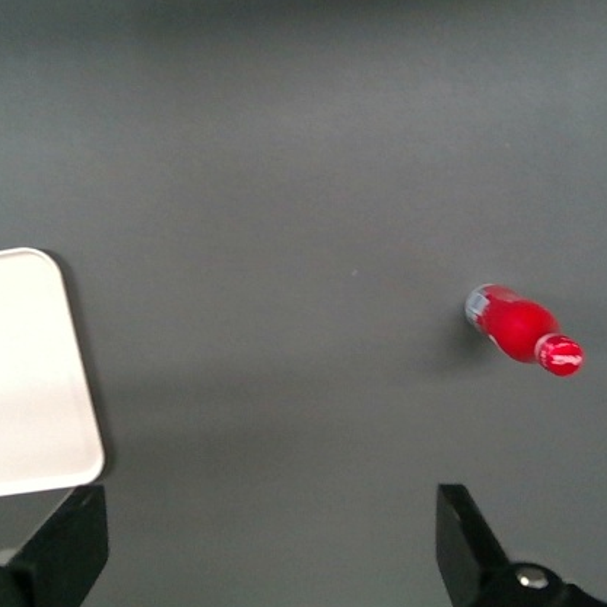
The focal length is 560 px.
Operator: How far must you still advance to be level with the bottle at [516, 322]? Reply in plain English.
Robot: Approximately 30.4 cm.
Operator: What lateral offset separates the bottle at [516, 322] from the gripper's fingertips? Reply in plain English.
Robot: Best guess: 18.4 cm right.
